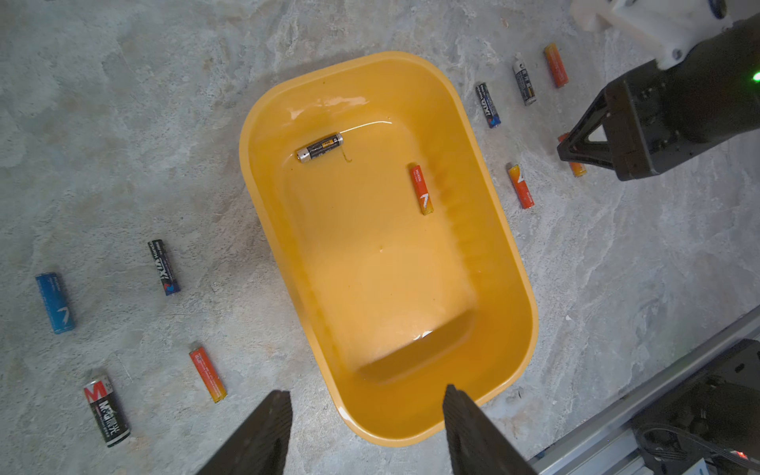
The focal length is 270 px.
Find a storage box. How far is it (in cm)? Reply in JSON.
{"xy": [522, 288], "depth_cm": 20.7}
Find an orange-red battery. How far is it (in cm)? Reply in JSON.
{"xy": [422, 189], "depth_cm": 24.7}
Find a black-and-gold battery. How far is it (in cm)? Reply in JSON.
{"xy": [320, 147], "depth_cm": 22.9}
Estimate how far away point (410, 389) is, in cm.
22.5
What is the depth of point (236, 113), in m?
0.226
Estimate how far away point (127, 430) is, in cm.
19.7
